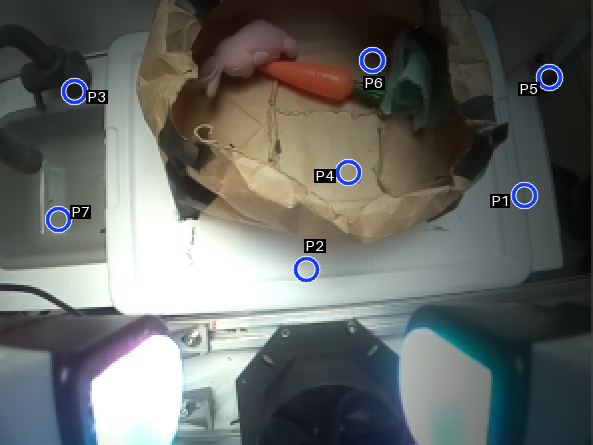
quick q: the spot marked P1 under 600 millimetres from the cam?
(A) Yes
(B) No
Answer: A
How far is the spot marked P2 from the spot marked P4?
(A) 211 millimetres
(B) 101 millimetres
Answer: B
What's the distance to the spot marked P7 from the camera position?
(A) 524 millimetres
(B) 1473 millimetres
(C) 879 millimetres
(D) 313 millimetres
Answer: D
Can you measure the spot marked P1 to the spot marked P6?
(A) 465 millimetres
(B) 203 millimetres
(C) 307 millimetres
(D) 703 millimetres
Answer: B
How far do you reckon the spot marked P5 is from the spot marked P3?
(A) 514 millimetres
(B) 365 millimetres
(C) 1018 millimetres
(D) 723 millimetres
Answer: A
